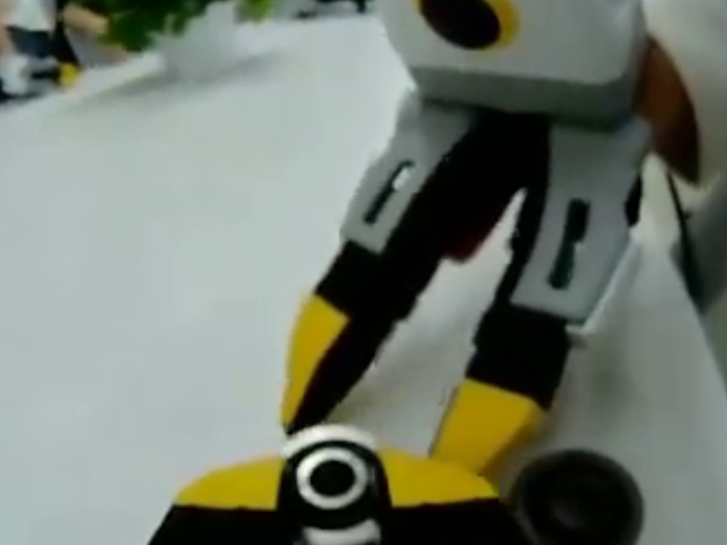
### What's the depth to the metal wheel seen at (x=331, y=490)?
Around 12cm

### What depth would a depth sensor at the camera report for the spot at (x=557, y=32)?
Around 10cm

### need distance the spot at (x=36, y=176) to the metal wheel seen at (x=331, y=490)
Around 44cm

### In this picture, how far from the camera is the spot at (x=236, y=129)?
Around 45cm

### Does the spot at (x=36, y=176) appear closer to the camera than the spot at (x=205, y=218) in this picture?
No

